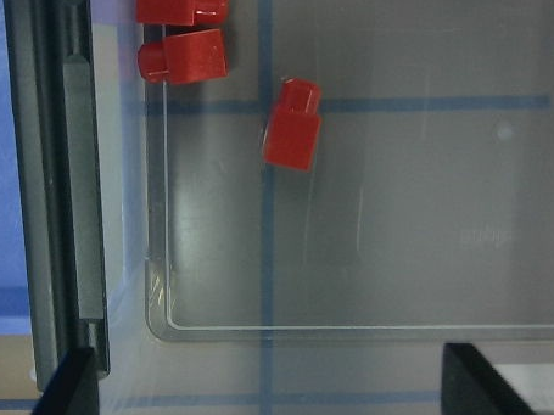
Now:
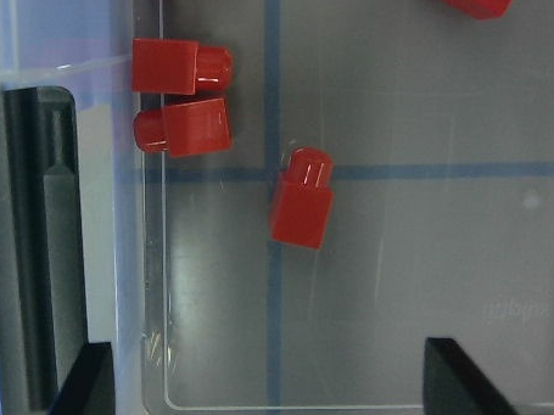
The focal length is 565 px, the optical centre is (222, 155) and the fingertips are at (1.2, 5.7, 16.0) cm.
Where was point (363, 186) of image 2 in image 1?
[348, 118]
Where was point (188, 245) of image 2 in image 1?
[188, 172]
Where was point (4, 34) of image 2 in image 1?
out of view
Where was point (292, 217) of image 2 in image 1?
[284, 141]
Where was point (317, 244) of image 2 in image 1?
[307, 165]
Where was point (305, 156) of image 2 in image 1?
[295, 84]
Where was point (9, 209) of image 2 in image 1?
[33, 89]
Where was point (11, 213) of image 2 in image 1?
[35, 92]
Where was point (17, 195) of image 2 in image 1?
[40, 76]
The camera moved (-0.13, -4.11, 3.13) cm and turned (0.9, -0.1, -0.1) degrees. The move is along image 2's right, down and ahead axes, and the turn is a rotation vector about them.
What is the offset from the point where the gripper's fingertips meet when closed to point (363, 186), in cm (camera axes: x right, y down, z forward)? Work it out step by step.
Match in image 1: (348, 118)
Lens distortion: small
With the camera's turn undone = (348, 118) rotated by (-0.9, 0.1, 0.1) degrees = (349, 127)
Parallax in y = 127 - 186 = -59 px
Pixels from centre = 127 - 155 = -28 px
Depth = (focal length · move down - pixels from centre · move ahead) / parallax = (565 · (-4.11) - (-28) · 3.13) / (-59) = (-2322.15 - (-87.64)) / (-59) = -2234.51 / (-59) = 37.9 cm
Right of the camera = (x - centre x) · depth / focal length = (363 - 222) · 37.9 / 565 = 9.5 cm
Down from the camera = (y - centre y) · depth / focal length = (186 - 155) · 37.9 / 565 = 2.1 cm
From the fingertips = (right, down, depth) - fingertips = (9.5, 2.1, 37.9) - (1.2, 5.7, 16.0) = (8.3, -3.6, 21.9) cm
Would the fingertips close on that exact spot? no
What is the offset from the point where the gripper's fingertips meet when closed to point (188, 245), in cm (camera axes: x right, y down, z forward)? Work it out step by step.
Match in image 1: (188, 172)
Lens distortion: small
With the camera's turn undone = (188, 172) rotated by (-0.9, 0.1, 0.1) degrees = (189, 181)
Parallax in y = 181 - 245 = -64 px
Pixels from centre = 181 - 155 = 26 px
Depth = (focal length · move down - pixels from centre · move ahead) / parallax = (565 · (-4.11) - 26 · 3.13) / (-64) = (-2322.15 - 81.38) / (-64) = -2403.53 / (-64) = 37.6 cm
Right of the camera = (x - centre x) · depth / focal length = (188 - 222) · 37.6 / 565 = -2.3 cm
Down from the camera = (y - centre y) · depth / focal length = (245 - 155) · 37.6 / 565 = 6.0 cm
From the fingertips = (right, down, depth) - fingertips = (-2.3, 6.0, 37.6) - (1.2, 5.7, 16.0) = (-3.5, 0.3, 21.6) cm
Would the fingertips close on that exact spot? no
